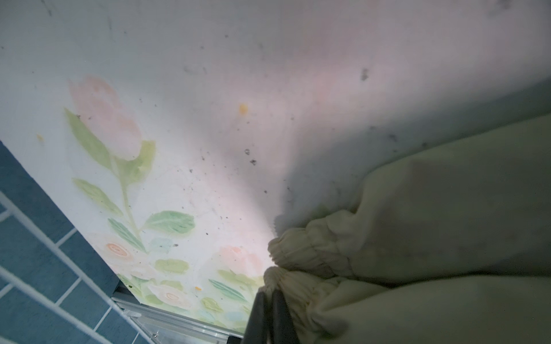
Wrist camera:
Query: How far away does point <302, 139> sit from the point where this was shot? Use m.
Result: Point <302, 139> sits about 0.095m away.
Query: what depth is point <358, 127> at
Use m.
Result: The depth is 0.086m.
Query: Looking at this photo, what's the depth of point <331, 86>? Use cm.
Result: Close to 7.9cm.
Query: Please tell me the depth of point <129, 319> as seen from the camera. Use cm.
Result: Roughly 37.0cm from the viewpoint.
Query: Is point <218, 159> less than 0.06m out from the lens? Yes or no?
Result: No
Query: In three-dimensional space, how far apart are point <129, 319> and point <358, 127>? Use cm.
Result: About 49.4cm.
